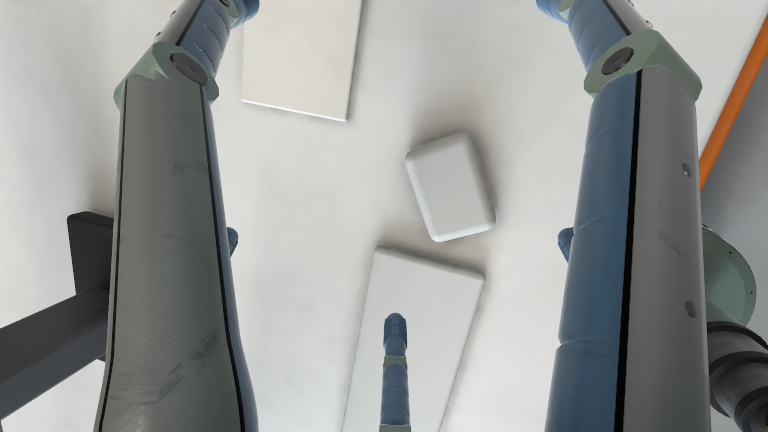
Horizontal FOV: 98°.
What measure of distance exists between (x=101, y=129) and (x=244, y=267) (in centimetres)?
32.9

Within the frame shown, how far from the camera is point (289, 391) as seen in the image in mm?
615

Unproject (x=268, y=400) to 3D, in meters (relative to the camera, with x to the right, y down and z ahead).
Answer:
(-0.218, 0.348, 0.634)

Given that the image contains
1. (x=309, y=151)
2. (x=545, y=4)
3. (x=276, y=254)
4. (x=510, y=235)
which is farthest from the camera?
(x=276, y=254)

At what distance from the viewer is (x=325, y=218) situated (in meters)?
0.504

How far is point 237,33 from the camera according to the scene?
0.461 meters

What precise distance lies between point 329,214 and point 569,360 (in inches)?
18.58

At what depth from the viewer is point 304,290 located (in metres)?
0.548

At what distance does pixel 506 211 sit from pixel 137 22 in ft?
1.944

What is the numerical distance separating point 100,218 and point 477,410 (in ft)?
2.335

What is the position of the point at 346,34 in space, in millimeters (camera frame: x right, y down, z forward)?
(-47, -226, 419)

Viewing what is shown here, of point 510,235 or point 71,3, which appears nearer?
point 510,235

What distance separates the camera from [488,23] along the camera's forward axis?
38.9 centimetres

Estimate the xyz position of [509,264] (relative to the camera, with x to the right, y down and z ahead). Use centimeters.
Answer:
(17.1, 6.6, 45.8)

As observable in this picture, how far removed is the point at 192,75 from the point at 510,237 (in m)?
0.437

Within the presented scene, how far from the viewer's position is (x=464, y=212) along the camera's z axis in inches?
16.65

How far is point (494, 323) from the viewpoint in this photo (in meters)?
0.486

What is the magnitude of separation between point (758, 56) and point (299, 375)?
0.776 m

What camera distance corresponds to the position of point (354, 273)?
0.518 metres

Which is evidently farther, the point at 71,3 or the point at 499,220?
the point at 71,3

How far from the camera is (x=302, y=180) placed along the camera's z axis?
49.7 centimetres

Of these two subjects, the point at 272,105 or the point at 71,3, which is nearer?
the point at 272,105

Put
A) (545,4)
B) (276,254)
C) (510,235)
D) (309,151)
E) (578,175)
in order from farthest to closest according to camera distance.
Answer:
1. (276,254)
2. (309,151)
3. (510,235)
4. (578,175)
5. (545,4)
